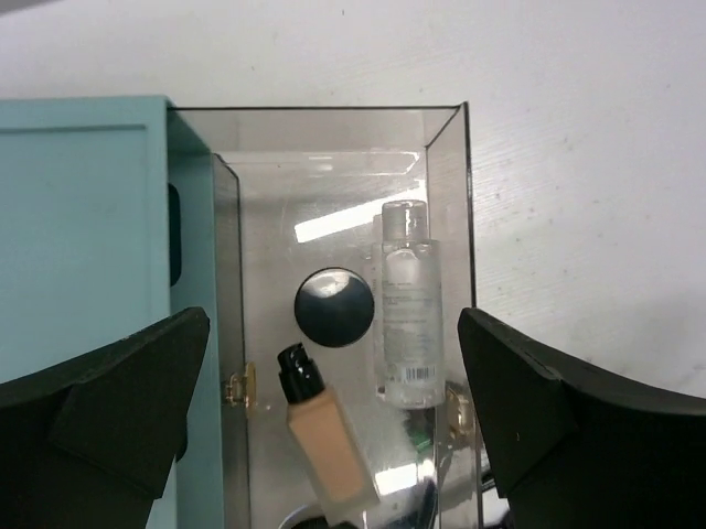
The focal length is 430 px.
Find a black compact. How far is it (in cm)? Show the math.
Location: (334, 305)
Endpoints: (295, 307), (373, 307)
Apparent size = 373 − 295 = 78 px
Actual size ≈ 4.4 cm
Depth = focal length × actual size / apparent size = 430 × 4.4 / 78 = 24.3 cm
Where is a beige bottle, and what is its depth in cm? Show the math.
Location: (339, 476)
Endpoints: (297, 441), (347, 420)
Apparent size = √((347 − 297)² + (441 − 420)²) = 54 px
Actual size ≈ 3.0 cm
Depth = focal length × actual size / apparent size = 430 × 3.0 / 54 = 23.9 cm
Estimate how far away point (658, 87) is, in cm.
37.5
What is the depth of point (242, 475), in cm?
32.7
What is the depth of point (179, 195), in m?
0.270
